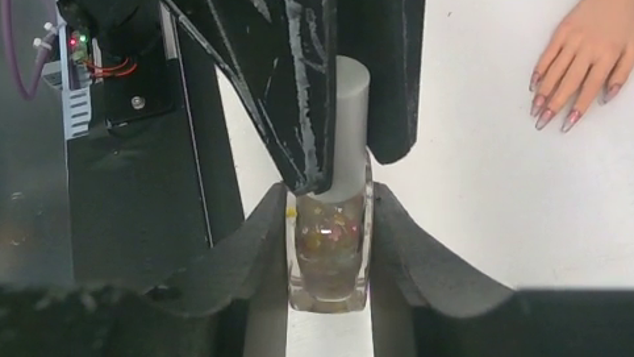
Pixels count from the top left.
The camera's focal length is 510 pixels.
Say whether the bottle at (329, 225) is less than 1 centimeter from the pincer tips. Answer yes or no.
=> no
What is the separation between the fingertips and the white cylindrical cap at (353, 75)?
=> 5.3 centimeters
